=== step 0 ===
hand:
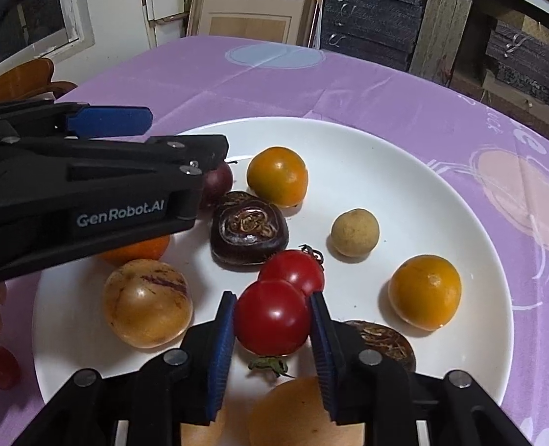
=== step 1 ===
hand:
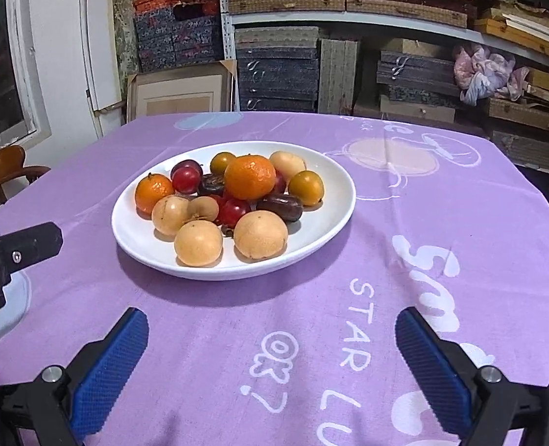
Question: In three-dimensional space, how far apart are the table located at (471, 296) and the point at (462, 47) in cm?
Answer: 131.9 cm

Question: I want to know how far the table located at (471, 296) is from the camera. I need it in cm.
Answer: 22.0 cm

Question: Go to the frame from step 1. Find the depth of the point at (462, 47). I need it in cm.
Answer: 97.8 cm

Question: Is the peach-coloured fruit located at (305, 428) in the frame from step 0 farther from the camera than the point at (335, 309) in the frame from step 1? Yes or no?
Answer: no

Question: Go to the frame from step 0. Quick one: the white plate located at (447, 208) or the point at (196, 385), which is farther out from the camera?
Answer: the white plate located at (447, 208)

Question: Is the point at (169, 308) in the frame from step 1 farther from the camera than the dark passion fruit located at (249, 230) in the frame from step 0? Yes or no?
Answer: yes

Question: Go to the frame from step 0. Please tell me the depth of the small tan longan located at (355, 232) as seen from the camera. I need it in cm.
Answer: 15.9 cm

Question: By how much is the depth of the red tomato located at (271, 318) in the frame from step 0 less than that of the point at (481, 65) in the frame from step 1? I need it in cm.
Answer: 80.0 cm

